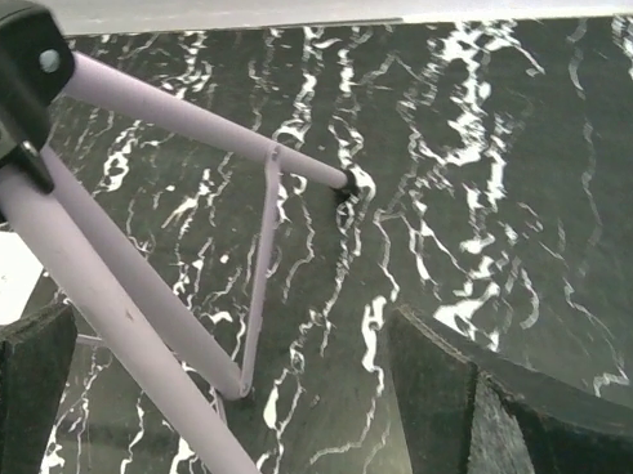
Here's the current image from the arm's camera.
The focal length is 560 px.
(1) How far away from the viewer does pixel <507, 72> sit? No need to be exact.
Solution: 475 millimetres
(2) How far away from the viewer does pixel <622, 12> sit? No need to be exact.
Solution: 489 millimetres
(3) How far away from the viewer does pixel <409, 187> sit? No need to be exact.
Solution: 432 millimetres
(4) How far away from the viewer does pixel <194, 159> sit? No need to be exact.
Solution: 482 millimetres
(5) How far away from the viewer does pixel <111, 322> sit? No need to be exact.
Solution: 148 millimetres
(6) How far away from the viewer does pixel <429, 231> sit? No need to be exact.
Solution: 410 millimetres
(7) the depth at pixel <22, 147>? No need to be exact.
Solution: 123 millimetres
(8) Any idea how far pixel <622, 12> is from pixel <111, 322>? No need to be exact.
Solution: 503 millimetres
